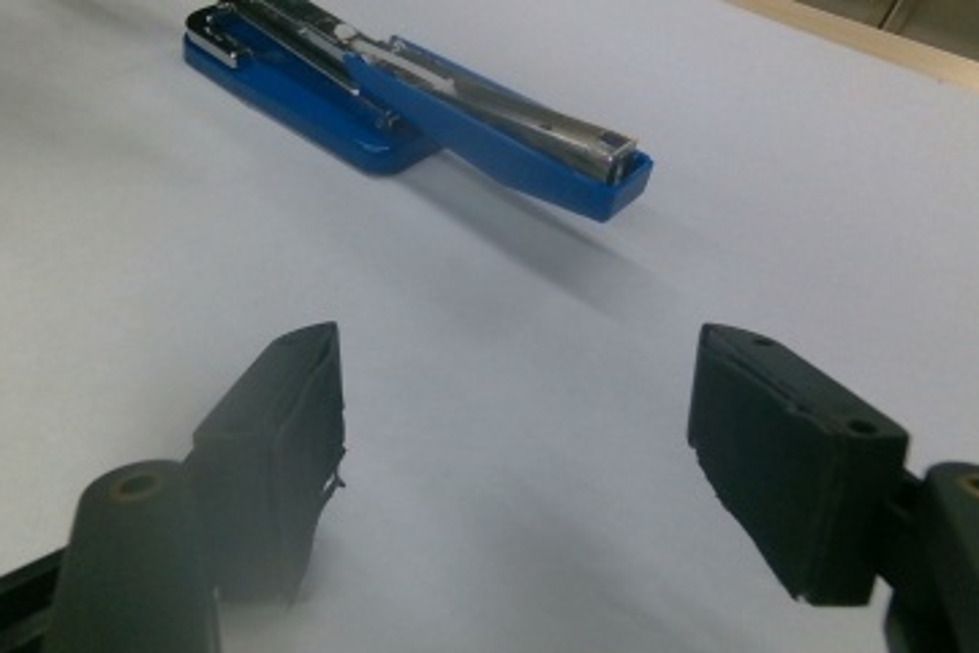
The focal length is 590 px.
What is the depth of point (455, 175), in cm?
21.8
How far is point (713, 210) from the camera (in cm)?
21.3
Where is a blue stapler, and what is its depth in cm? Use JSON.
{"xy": [379, 99], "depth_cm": 20.9}
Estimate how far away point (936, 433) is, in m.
0.156
